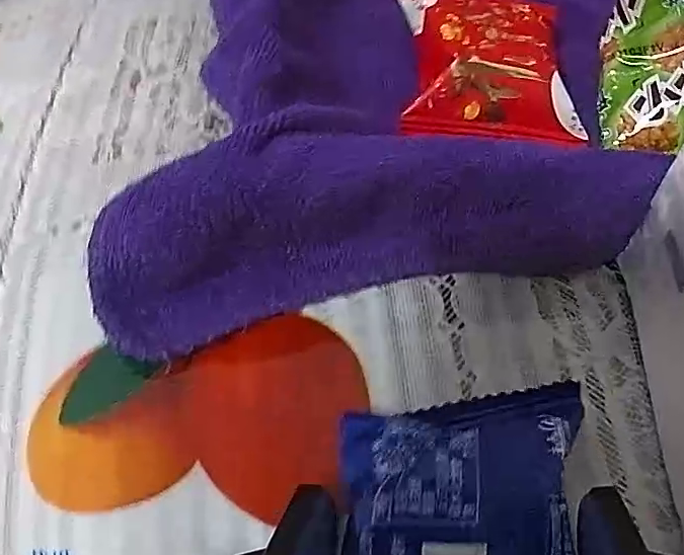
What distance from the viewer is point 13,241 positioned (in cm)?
16.5

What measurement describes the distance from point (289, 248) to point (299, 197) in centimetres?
1.4

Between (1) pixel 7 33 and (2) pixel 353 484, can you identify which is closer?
(2) pixel 353 484

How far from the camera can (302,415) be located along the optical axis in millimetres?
136

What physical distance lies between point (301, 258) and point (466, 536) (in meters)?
0.07

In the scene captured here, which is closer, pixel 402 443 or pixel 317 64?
pixel 402 443

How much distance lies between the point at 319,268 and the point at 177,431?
0.05 m

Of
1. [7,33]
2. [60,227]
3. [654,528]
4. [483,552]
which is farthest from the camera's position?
[7,33]

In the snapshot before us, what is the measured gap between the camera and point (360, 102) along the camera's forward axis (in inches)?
7.05

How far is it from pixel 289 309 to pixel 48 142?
0.11 meters

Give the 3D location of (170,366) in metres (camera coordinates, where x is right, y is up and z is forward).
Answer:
(-0.041, -0.020, 0.143)

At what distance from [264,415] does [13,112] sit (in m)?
0.15

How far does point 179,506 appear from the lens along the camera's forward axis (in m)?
0.12

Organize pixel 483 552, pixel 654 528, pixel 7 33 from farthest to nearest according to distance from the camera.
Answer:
pixel 7 33, pixel 654 528, pixel 483 552

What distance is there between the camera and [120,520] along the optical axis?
12.2cm

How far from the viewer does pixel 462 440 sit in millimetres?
108

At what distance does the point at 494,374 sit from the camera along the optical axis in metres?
0.14

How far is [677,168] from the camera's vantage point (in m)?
0.12

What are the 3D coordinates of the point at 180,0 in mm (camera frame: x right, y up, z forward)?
(-69, 113, 231)

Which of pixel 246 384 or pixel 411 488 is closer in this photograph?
pixel 411 488

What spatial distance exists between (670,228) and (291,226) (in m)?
0.09

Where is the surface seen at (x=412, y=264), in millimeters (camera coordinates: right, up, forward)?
(17, 3, 151)

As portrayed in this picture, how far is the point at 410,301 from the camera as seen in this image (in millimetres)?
153
